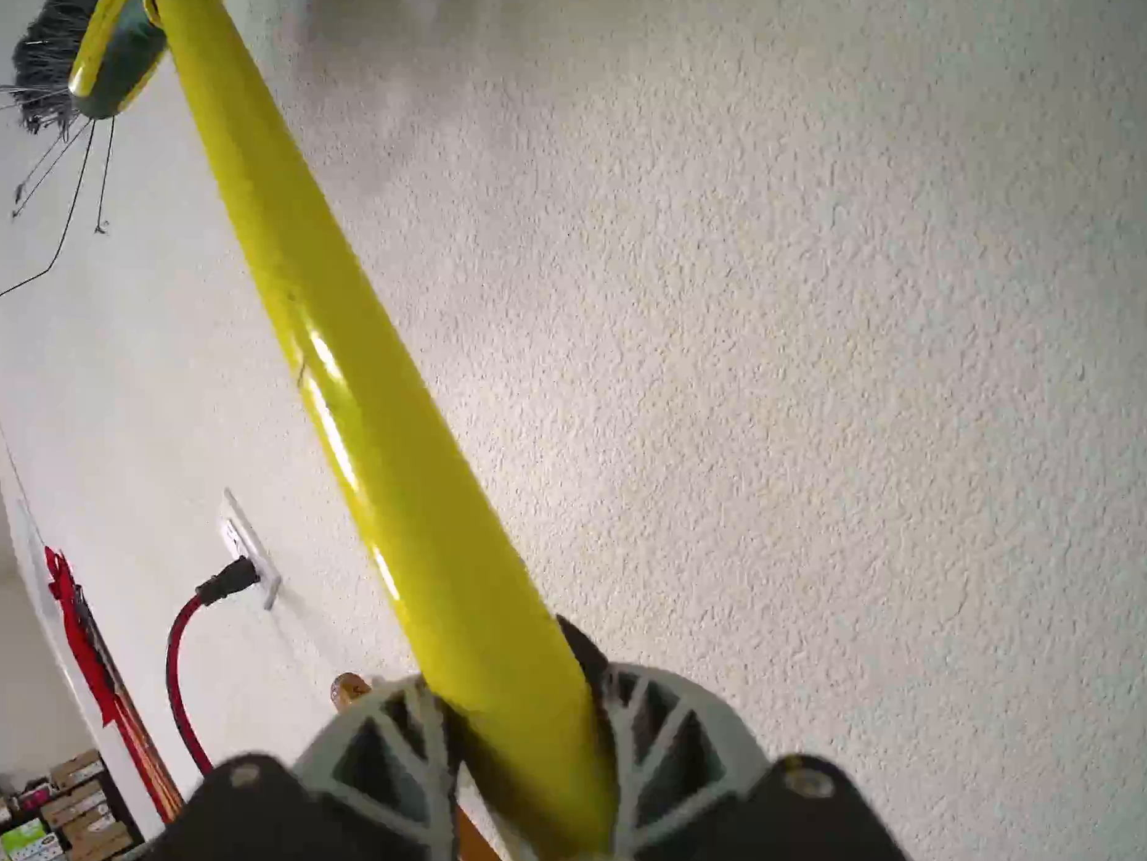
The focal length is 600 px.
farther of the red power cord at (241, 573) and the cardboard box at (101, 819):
cardboard box
